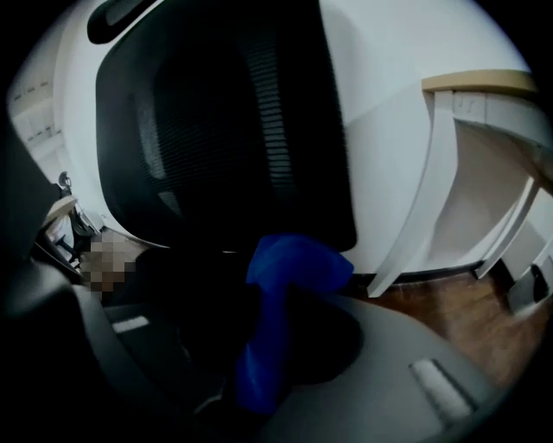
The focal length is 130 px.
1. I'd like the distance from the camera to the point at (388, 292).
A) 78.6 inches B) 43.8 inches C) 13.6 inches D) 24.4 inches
C) 13.6 inches
